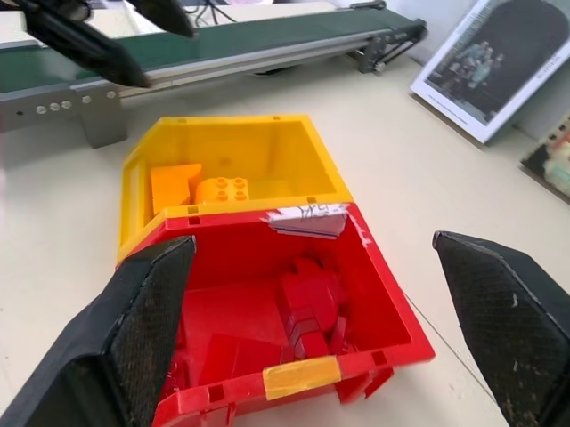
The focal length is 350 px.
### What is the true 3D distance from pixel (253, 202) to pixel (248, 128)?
108 mm

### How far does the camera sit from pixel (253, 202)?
248 mm

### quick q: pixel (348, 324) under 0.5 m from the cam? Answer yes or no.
yes

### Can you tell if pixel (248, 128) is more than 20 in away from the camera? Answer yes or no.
no

